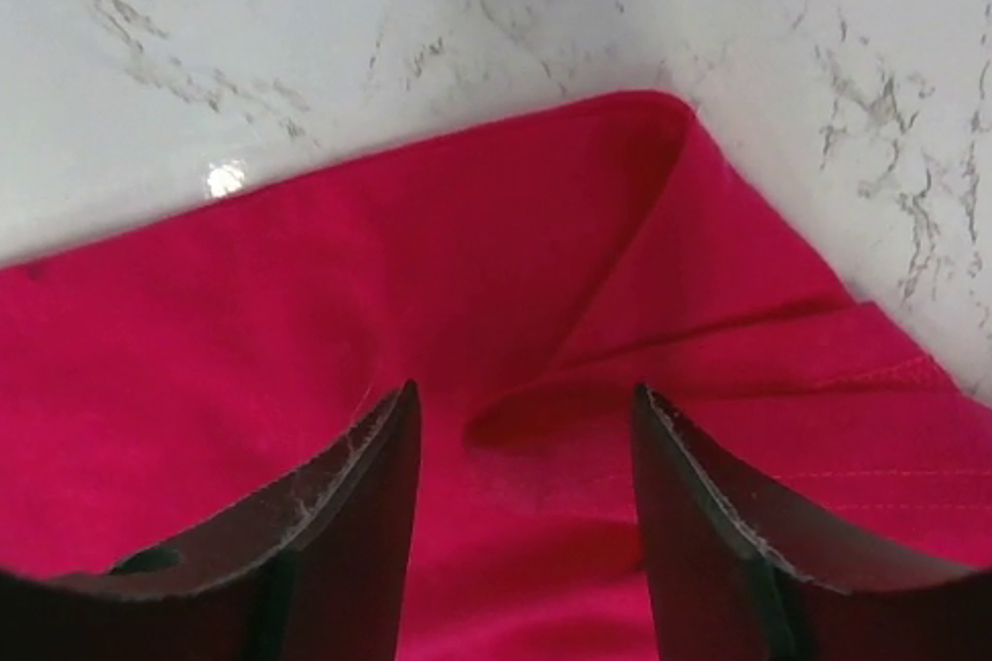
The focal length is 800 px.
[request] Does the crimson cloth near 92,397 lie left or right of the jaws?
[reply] Left
